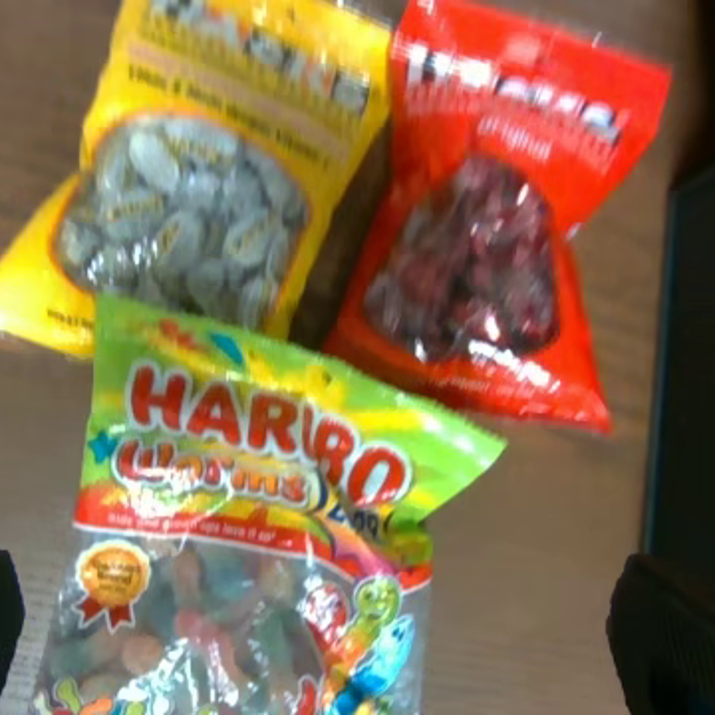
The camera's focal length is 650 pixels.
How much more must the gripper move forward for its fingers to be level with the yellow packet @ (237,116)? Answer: About 174 millimeters
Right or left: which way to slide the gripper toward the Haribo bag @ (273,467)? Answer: Left
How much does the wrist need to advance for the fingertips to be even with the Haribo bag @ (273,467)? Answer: About 112 millimeters
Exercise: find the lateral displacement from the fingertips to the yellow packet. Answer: 26 millimeters to the left
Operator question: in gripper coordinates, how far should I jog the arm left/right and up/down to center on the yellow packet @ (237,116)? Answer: 26 millimeters to the left; 49 millimeters up
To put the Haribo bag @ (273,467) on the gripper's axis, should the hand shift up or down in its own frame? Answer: Down
